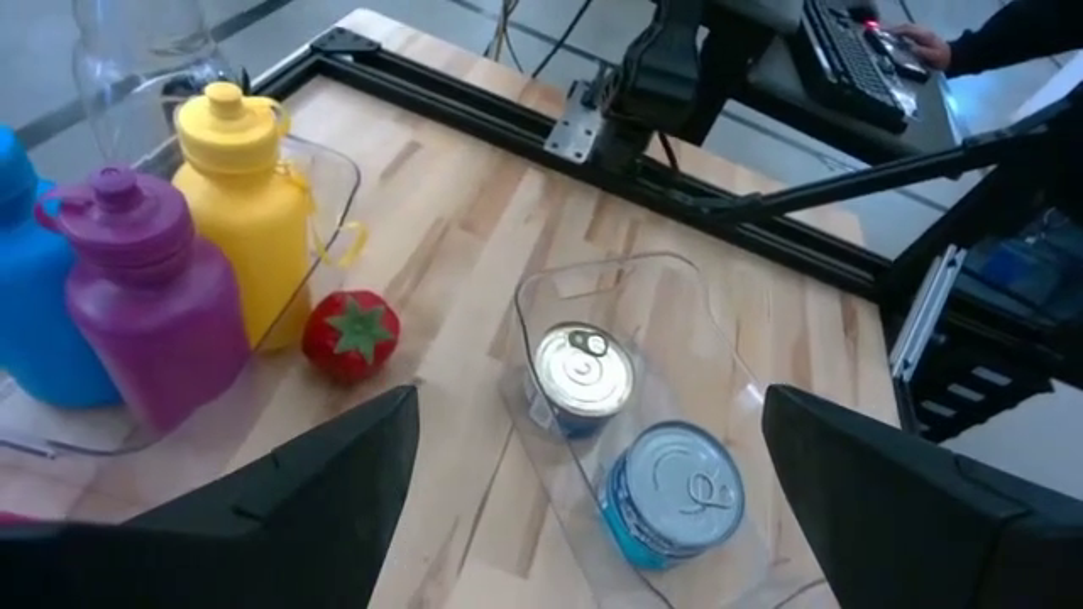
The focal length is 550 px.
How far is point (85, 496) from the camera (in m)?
0.323
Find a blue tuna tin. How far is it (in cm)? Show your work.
Location: (672, 491)
Edge pixels: (606, 524), (733, 461)
Span in pixels = sqrt((733 - 606)^2 + (524 - 461)^2) = 142 px
Real span ≈ 9.9 cm
Distance = focal length * real span / span in pixels = 550 * 9.9 / 142 = 38.3 cm
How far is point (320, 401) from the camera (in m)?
0.399
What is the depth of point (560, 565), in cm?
37.3
